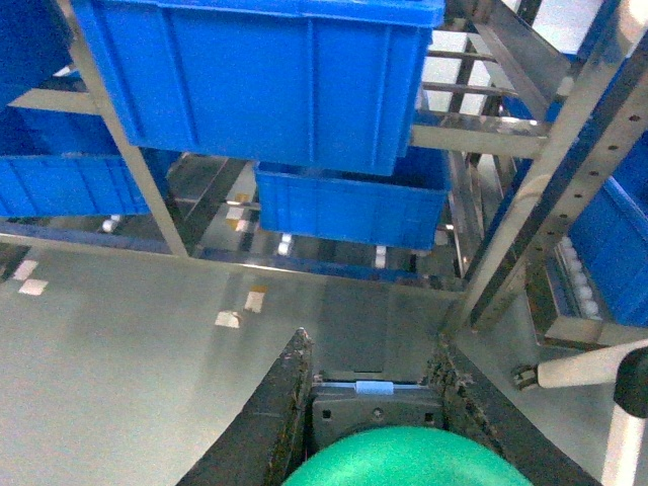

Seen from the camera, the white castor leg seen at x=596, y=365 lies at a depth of 73.0 cm.
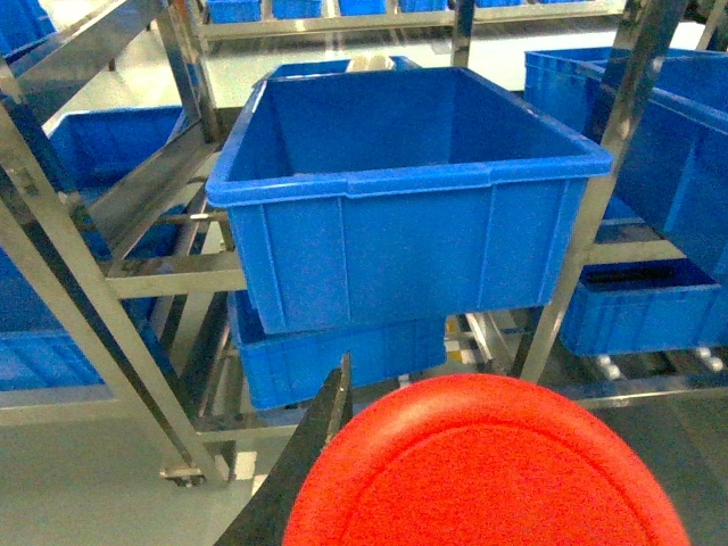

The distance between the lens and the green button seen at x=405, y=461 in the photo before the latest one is 6.4 cm.
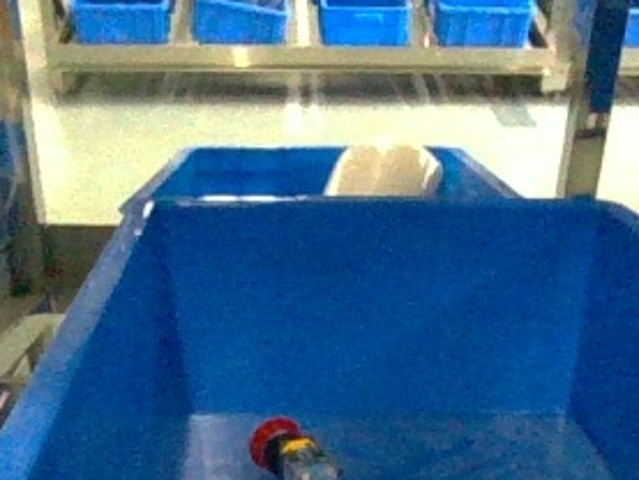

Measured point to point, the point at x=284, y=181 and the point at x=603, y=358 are 52.5 cm apart.
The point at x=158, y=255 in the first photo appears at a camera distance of 93.4 cm.
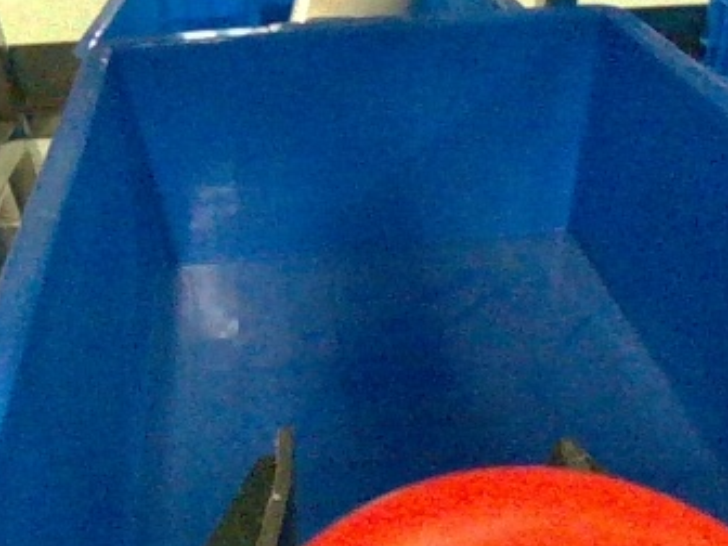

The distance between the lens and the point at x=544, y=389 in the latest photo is 53.5 cm.
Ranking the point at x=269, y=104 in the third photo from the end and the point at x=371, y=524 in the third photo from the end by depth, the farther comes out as the point at x=269, y=104 in the third photo from the end.
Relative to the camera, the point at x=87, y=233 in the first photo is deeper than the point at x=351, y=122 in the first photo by 56.4 cm.
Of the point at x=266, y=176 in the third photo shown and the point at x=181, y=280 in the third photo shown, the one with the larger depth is the point at x=266, y=176 in the third photo shown.
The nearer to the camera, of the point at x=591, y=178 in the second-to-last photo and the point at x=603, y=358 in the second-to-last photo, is the point at x=603, y=358 in the second-to-last photo.
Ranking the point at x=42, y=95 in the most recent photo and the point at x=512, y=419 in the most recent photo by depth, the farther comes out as the point at x=42, y=95 in the most recent photo.
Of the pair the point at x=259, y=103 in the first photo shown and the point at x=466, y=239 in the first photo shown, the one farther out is the point at x=466, y=239 in the first photo shown.
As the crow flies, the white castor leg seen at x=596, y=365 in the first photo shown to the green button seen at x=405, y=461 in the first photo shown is 83.4 cm.
